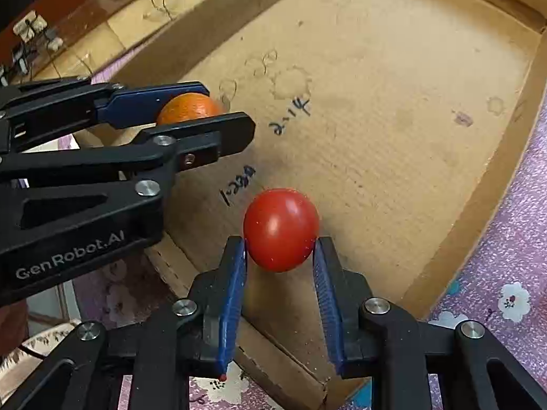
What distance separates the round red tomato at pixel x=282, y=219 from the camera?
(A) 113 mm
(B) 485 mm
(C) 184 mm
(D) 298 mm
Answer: (A)
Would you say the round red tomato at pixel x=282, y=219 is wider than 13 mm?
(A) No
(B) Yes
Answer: (B)
